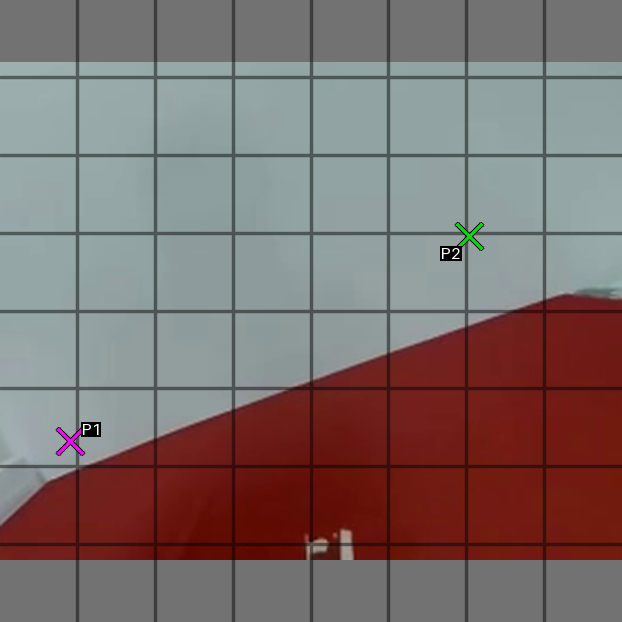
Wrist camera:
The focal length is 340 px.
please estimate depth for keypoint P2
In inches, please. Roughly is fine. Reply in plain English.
In camera coordinates, keypoint P2 has a depth of 22 in.
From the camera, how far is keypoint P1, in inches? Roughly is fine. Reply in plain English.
The distance from the camera to keypoint P1 is 24 in.
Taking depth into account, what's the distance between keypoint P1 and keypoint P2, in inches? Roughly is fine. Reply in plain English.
A string stretched from keypoint P1 to keypoint P2 would measure 34 in.
